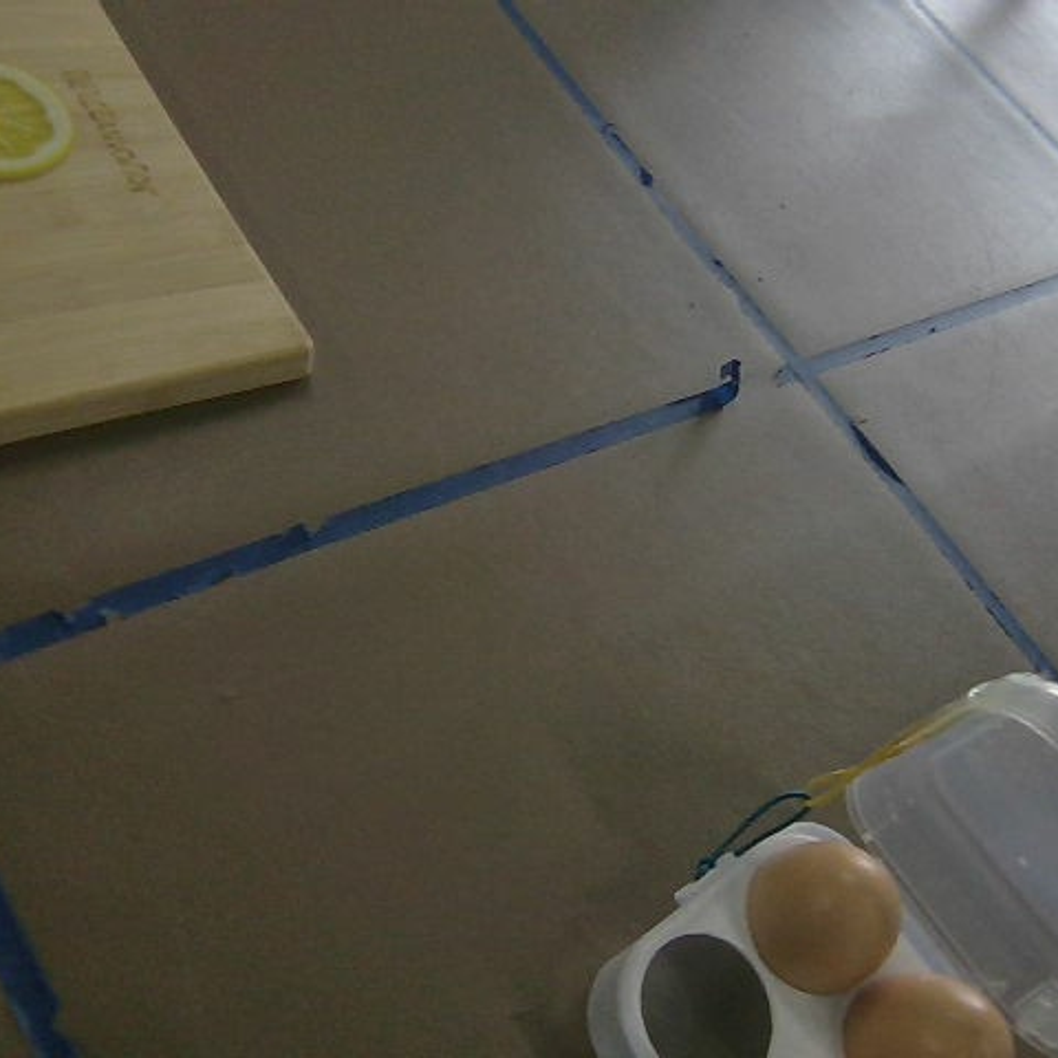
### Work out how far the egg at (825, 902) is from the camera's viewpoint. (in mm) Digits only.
301

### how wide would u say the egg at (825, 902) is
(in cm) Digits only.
4.6

